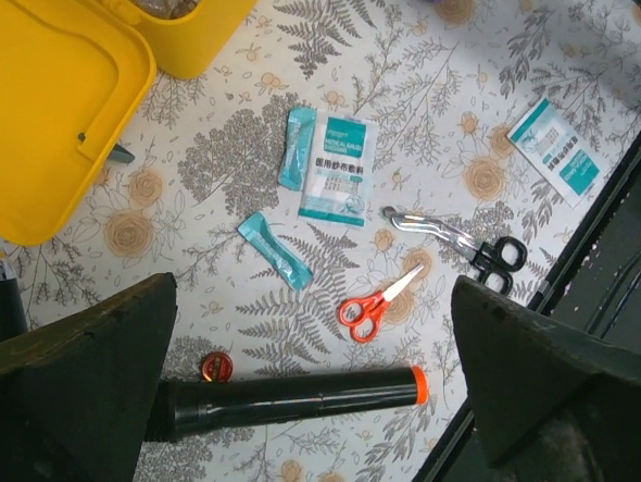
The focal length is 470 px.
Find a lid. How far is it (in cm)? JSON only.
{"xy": [4, 73], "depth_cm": 30.7}
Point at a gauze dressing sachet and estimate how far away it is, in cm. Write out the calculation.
Position in the image: (341, 160)
Opposite edges: (330, 221), (349, 117)
Apparent size = sqrt((349 - 330)^2 + (221 - 117)^2) = 106 px
Actual size ≈ 9.5 cm
Depth = focal length * actual size / apparent size = 470 * 9.5 / 106 = 42.1 cm
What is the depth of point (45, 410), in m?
0.078
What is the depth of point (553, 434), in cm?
8.3
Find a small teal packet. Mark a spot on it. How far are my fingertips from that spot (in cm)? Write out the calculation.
Where the fingertips would meet: at (309, 285), depth ≈ 14.9 cm
Small teal packet: at (254, 231), depth ≈ 40.5 cm
Ahead = object depth - fingertip depth = 40.5 - 14.9 = 25.6 cm
Right of the fingertips ≈ -5.1 cm
Down from the fingertips ≈ -1.4 cm
Straight-line distance = sqrt(ahead^2 + right^2 + down^2) = sqrt(25.6^2 + (-5.1)^2 + (-1.4)^2) = 26.1 cm
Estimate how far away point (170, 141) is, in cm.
39.7
